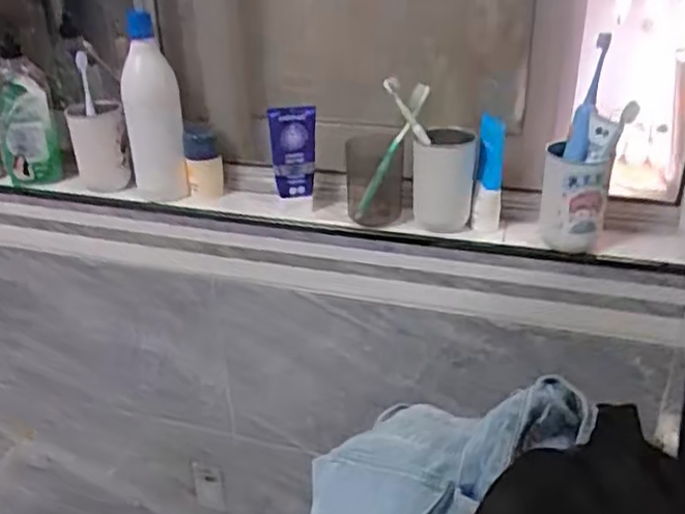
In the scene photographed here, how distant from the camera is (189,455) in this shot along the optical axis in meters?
1.268

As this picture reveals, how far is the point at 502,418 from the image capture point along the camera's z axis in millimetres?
689

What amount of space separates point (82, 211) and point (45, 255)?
0.429ft

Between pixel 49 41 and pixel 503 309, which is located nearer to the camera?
pixel 503 309

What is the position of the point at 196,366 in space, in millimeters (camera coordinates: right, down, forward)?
(-237, 177, 1145)

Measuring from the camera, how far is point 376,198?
3.429ft

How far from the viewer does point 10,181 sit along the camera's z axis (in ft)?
3.584

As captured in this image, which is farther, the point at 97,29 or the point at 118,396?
the point at 118,396

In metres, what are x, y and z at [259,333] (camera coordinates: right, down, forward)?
(-0.127, 0.116, 1.079)

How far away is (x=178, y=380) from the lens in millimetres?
1177

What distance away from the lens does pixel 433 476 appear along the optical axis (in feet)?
2.235

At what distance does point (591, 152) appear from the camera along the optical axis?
2.605 ft

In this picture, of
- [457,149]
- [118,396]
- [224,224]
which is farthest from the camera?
[118,396]

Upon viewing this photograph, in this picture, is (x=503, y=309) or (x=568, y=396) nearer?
(x=568, y=396)

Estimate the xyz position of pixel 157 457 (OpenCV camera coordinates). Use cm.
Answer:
(-34.1, 36.9, 130.5)

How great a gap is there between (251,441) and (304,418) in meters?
0.124

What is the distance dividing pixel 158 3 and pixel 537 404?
726 millimetres

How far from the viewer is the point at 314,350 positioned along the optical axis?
106.3 centimetres

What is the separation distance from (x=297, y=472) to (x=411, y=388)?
0.931 feet

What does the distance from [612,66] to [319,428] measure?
67.9 centimetres

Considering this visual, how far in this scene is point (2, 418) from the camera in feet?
4.574

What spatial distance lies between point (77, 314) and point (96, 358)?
86mm

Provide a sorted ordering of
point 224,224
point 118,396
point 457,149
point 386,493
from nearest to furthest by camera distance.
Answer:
point 386,493 < point 457,149 < point 224,224 < point 118,396
